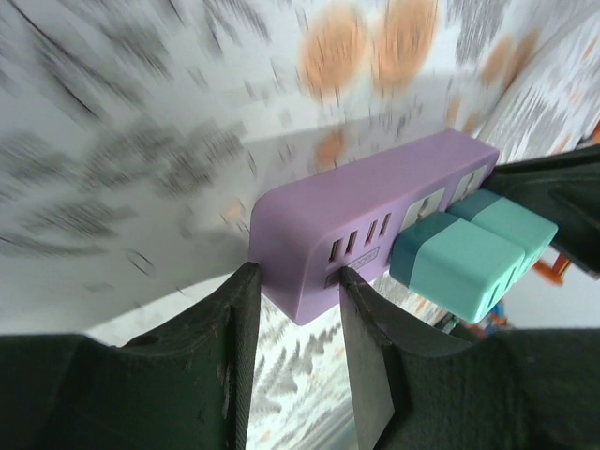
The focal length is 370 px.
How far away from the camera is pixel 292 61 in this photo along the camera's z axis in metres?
0.115

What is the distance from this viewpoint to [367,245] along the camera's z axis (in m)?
0.150

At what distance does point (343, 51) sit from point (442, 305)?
11.4 cm

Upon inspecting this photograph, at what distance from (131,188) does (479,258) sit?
13.8 centimetres

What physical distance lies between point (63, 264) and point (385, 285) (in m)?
0.246

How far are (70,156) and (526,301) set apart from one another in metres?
0.939

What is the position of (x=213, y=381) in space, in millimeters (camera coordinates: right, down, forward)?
(-16, 30, 71)

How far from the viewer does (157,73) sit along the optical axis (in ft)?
0.290

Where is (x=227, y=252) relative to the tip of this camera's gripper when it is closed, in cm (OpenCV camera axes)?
(-2.8, -0.8, -0.8)

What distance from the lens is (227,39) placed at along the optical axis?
0.096 m

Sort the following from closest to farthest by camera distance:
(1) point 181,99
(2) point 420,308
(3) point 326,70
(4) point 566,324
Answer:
1. (1) point 181,99
2. (3) point 326,70
3. (2) point 420,308
4. (4) point 566,324

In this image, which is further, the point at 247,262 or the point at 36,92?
the point at 247,262

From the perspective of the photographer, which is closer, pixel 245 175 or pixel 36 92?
pixel 36 92

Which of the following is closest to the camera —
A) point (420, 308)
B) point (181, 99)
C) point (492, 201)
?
point (181, 99)

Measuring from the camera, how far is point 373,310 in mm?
94

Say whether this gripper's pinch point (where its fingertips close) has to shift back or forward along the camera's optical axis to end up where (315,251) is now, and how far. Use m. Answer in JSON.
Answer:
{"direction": "back", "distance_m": 0.025}

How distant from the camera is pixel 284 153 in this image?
0.441ft

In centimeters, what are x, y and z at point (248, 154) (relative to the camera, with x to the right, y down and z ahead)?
(-1.6, -2.4, 12.3)

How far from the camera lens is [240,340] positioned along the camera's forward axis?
0.097 meters

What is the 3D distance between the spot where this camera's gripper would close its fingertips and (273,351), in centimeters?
8.9

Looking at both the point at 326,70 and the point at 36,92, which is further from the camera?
the point at 326,70

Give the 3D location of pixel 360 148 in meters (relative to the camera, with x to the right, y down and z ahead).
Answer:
(0.029, -0.035, 0.167)

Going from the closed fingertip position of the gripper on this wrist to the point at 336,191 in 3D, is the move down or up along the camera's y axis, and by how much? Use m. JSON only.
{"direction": "up", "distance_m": 0.032}

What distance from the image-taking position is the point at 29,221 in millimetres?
86

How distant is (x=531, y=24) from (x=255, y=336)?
248mm

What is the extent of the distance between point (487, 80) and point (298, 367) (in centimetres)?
22.8

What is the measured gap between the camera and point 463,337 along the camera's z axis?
57.7 centimetres
